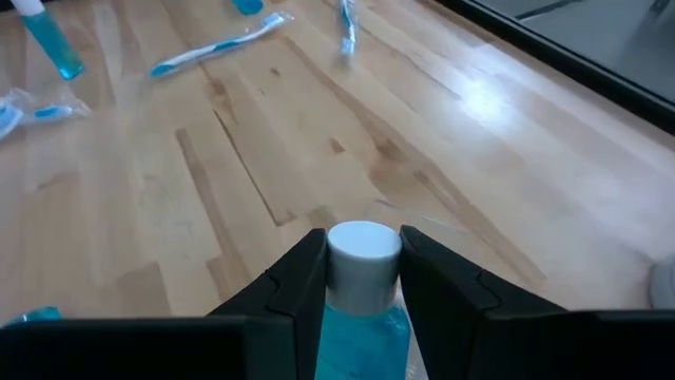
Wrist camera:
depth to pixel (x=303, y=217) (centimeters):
27
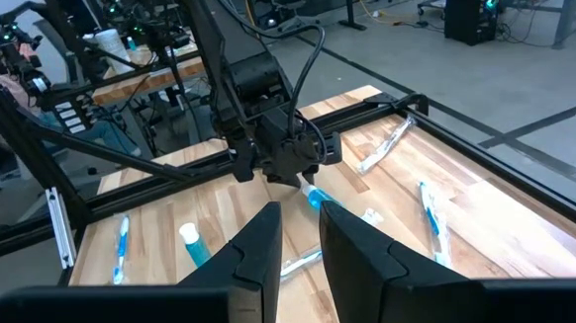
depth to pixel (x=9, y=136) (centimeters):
52
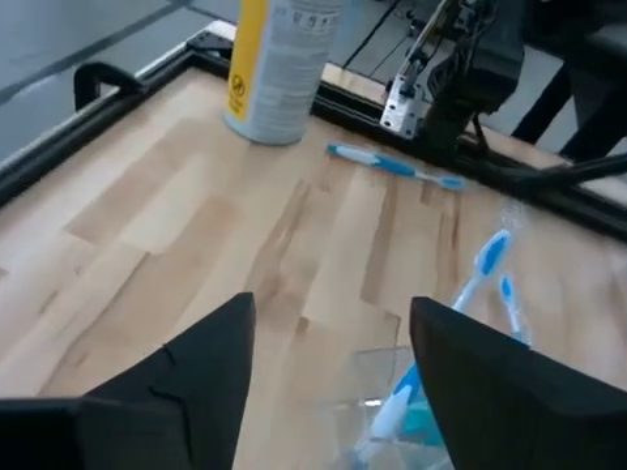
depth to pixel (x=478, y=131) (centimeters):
62
